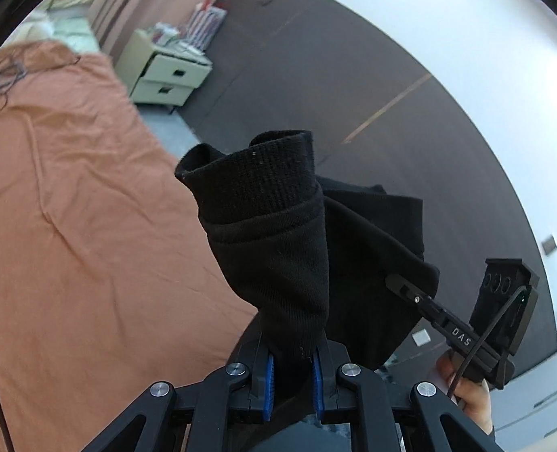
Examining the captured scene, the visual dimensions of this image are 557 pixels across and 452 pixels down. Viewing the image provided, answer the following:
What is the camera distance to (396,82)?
2.762 feet

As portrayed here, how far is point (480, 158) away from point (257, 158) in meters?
1.12

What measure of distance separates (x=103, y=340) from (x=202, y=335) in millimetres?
131

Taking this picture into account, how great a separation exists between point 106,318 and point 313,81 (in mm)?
1145

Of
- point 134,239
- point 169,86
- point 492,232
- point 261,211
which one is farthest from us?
point 169,86

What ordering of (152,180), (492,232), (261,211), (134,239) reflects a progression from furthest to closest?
(492,232) → (152,180) → (134,239) → (261,211)

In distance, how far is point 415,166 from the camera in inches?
35.48

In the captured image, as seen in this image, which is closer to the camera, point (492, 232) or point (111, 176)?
point (111, 176)

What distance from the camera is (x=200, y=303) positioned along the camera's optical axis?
1.047 ft

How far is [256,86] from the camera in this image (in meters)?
1.12

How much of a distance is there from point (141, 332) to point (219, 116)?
1.25 metres

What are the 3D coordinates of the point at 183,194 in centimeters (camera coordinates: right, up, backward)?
(-17.2, 6.0, -42.8)

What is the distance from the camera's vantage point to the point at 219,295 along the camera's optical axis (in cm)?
34.7

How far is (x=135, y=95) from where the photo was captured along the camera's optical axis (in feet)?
3.26

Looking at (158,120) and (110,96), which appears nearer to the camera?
(110,96)

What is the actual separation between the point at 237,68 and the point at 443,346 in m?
1.82

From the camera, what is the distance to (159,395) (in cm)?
5.7

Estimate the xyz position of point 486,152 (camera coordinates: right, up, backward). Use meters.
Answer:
(0.858, 0.345, -0.737)

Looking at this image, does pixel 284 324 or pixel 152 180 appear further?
pixel 152 180

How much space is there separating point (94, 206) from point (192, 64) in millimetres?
1169

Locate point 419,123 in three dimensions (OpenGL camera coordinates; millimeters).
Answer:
(568, 442, -850)

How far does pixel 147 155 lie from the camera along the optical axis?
0.42 m

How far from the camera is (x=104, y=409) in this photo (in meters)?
0.15
